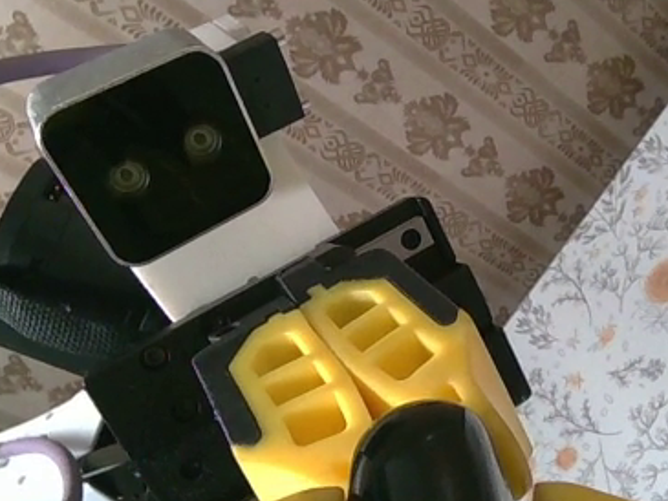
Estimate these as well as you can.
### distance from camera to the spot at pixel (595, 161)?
29 inches from the camera.

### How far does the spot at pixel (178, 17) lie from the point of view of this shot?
I'd estimate 25 inches.

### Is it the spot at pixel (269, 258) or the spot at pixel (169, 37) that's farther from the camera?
The spot at pixel (269, 258) sits farther back.

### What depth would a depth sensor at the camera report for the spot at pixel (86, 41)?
About 25 inches from the camera.

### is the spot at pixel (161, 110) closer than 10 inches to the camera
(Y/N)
Y

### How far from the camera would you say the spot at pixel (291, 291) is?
7 inches from the camera.

